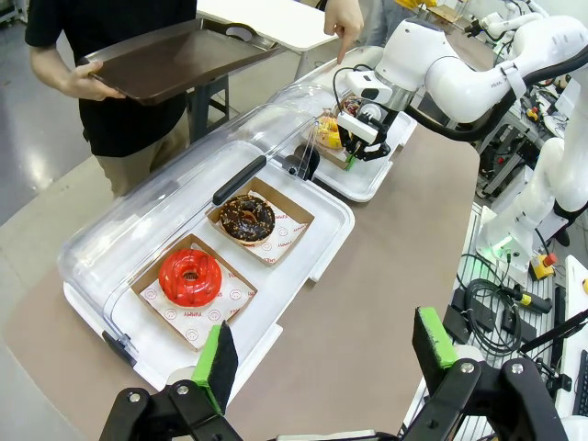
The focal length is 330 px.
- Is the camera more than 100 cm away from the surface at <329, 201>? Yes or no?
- no
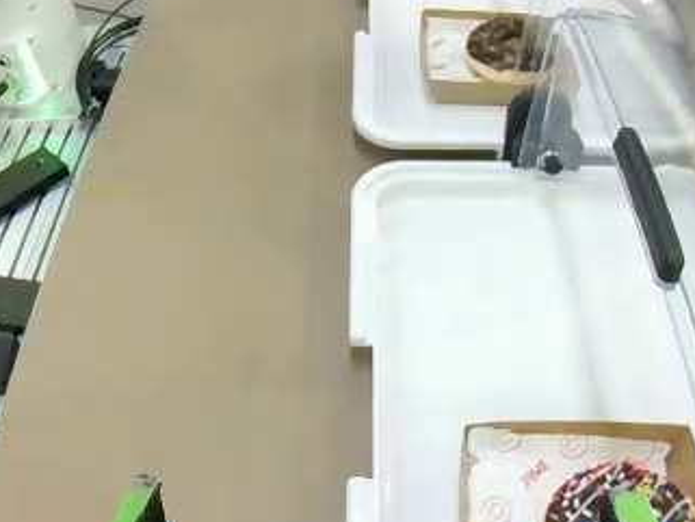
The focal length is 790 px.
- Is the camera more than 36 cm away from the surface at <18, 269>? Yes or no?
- yes
